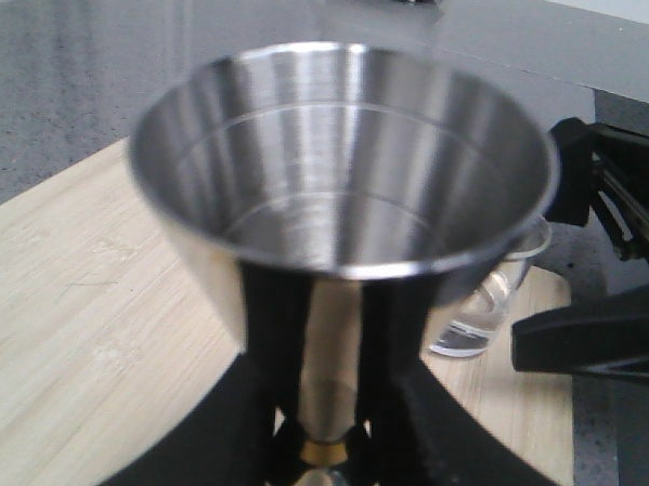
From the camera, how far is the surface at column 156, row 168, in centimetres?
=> approx. 7.4 centimetres
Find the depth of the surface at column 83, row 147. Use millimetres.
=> approx. 357 millimetres
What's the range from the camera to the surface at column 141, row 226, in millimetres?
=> approx. 268 millimetres
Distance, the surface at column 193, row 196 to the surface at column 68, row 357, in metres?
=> approx. 0.147 metres
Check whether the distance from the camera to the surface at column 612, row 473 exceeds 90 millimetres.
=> yes
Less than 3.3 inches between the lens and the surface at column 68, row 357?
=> no
